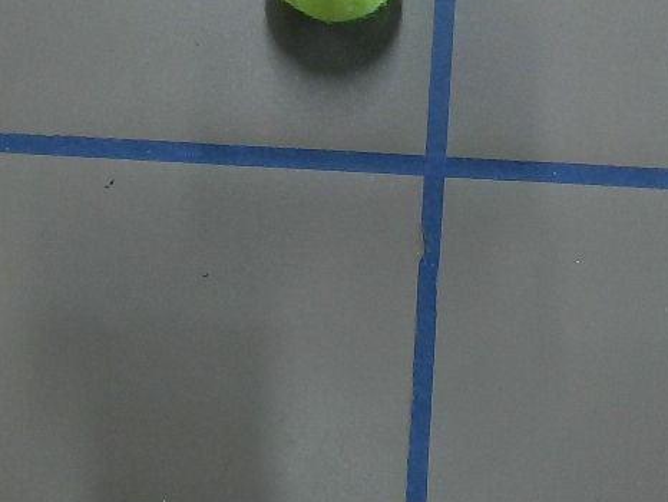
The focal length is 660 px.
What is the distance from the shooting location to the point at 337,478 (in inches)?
12.86

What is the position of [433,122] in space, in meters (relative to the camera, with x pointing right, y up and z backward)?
(0.049, 0.063, -0.324)

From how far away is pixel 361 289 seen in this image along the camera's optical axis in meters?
0.325

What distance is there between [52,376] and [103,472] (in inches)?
2.11

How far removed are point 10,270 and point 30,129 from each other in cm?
7.0

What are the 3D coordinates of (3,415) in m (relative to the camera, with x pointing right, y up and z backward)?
(-0.162, -0.081, -0.327)

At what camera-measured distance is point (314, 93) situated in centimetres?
32.4

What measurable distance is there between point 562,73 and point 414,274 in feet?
0.401

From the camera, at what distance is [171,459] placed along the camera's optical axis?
0.327 metres

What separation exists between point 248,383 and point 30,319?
112 mm

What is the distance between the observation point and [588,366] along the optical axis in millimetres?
325

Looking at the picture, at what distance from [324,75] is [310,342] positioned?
0.131 metres

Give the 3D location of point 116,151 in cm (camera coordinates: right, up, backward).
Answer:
(-10.7, 4.9, -32.5)

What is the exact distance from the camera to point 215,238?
32.5 centimetres

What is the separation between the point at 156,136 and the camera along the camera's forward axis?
32.5cm

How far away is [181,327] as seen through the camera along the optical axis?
326 mm

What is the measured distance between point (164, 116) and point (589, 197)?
213 mm

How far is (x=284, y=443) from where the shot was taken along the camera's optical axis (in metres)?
0.327
